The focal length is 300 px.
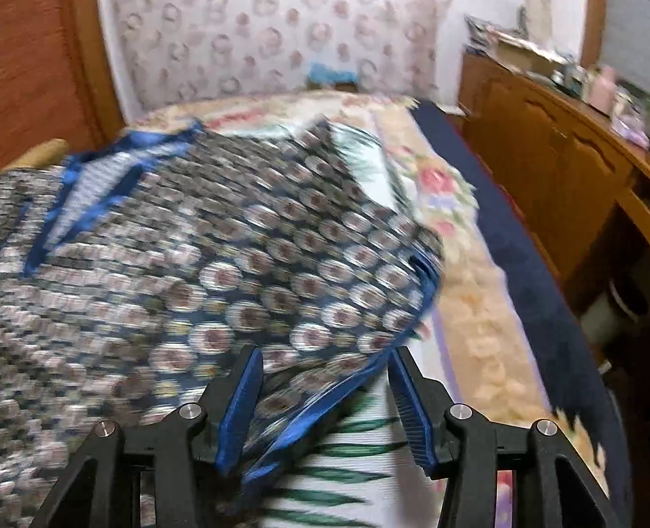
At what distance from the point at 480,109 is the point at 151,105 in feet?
7.188

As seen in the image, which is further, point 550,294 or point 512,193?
point 512,193

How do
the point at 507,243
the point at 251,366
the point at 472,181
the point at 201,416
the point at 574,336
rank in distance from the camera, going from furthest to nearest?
the point at 472,181
the point at 507,243
the point at 574,336
the point at 251,366
the point at 201,416

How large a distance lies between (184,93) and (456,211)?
77.80 inches

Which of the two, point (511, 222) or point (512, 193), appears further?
point (512, 193)

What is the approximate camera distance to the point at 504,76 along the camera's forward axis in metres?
1.151

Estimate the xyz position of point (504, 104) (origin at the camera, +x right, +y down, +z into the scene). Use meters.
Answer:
(0.915, -0.826, 1.208)

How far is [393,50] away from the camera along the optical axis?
153.4 cm

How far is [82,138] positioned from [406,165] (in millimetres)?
1275

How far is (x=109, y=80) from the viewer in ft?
4.249

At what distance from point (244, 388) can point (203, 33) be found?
2.156 meters

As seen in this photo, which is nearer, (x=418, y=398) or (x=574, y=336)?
(x=418, y=398)

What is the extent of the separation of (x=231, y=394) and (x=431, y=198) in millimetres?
637

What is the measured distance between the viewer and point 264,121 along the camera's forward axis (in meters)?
0.994

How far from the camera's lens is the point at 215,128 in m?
0.987

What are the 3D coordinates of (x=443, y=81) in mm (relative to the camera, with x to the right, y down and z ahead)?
(789, -1236, 1678)

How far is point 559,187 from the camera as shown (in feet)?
3.051

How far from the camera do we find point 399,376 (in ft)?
0.320

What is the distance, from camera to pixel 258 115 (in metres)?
1.048

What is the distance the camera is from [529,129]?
41.51 inches

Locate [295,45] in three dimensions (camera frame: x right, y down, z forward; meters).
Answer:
(-0.183, -1.364, 1.541)

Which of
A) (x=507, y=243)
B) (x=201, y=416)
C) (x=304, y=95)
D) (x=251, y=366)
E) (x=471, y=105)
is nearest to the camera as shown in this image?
(x=201, y=416)

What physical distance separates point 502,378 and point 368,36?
193.4cm
